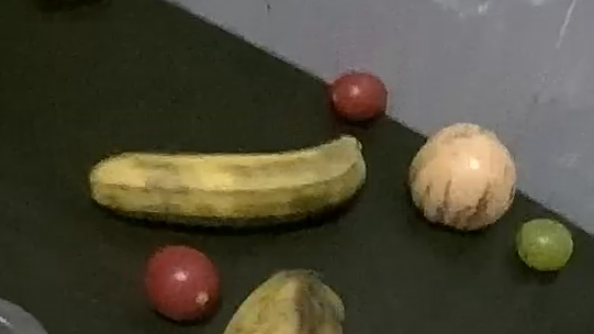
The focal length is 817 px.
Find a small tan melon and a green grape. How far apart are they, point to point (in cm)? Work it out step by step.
Small tan melon: pixel (463, 175), depth ≈ 37.4 cm
Green grape: pixel (544, 243), depth ≈ 37.8 cm
Difference in the image plane ≈ 5.2 cm
Depth difference = 37.8 - 37.4 = 0.4 cm
Straight-line distance = √(difference in the image plane² + depth difference²) = √(5.2² + 0.4²) = 5.2 cm
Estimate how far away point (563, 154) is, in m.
0.41
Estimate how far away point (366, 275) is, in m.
0.37
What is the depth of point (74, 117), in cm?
41.8
